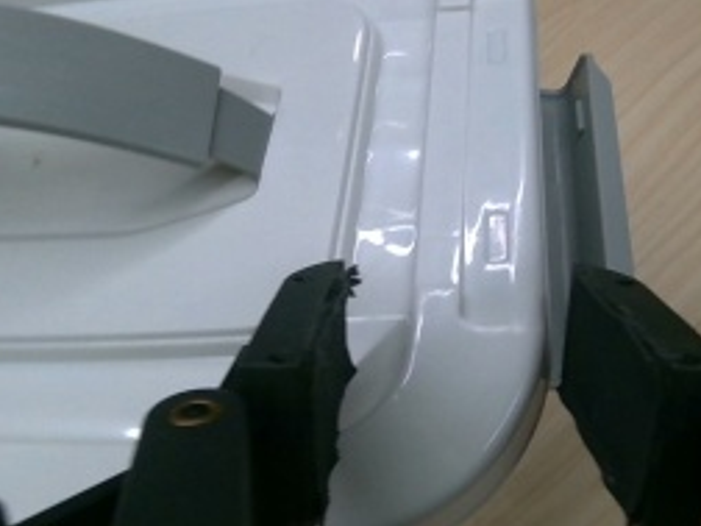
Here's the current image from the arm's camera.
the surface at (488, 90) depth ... 14.0 cm
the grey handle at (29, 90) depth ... 12.4 cm
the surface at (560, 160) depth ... 13.2 cm
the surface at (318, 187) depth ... 15.4 cm
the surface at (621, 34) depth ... 31.1 cm
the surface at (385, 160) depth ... 15.3 cm
